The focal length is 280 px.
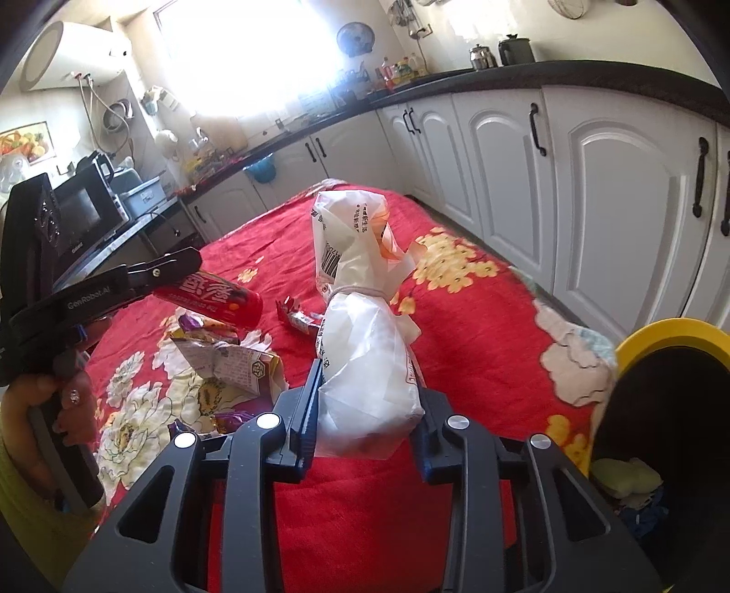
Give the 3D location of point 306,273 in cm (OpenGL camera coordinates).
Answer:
(-6.5, 3.0, -31.9)

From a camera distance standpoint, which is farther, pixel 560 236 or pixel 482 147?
pixel 482 147

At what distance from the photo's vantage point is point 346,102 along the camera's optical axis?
5.444ft

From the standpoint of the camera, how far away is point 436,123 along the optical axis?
0.885 meters

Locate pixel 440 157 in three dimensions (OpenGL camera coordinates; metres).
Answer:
(0.320, 0.592, -1.028)

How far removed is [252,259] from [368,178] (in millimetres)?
1352

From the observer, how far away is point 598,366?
5.02 inches

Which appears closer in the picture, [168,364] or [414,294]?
[414,294]

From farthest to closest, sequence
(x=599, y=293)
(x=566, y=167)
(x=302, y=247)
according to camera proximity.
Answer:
(x=599, y=293)
(x=566, y=167)
(x=302, y=247)

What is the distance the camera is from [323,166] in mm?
1484

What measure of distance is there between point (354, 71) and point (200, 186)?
1372 mm

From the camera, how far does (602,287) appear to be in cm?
47.8

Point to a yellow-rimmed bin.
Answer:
(670, 332)

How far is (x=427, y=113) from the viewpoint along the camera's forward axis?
0.908 metres

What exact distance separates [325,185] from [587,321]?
76.1cm

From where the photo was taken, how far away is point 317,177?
1507mm

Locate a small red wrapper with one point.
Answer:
[297,314]

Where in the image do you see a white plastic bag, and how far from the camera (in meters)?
(365, 346), 0.098 meters

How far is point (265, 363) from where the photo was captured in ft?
0.643

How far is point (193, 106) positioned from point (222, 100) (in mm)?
233
